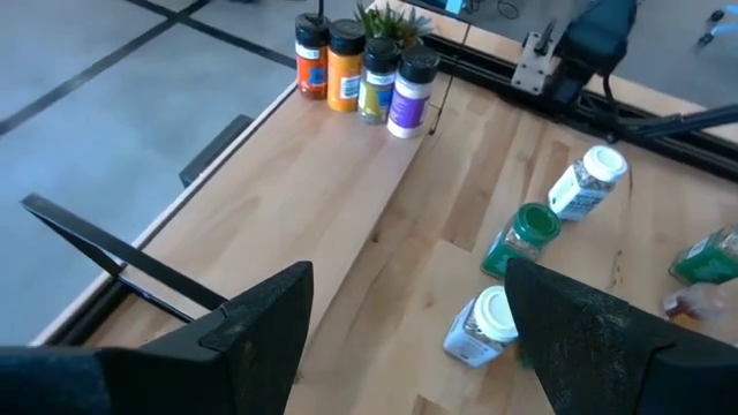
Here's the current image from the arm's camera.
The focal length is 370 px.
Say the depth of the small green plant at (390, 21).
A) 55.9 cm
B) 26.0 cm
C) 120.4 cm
A) 55.9 cm

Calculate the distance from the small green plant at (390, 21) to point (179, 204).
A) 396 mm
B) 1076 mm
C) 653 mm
A) 396 mm

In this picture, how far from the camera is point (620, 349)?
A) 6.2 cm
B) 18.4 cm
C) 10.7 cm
A) 6.2 cm

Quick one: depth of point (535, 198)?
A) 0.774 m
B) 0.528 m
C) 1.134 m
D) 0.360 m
B) 0.528 m

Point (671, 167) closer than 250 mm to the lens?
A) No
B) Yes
A) No

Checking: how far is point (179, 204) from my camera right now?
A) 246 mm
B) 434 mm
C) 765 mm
B) 434 mm

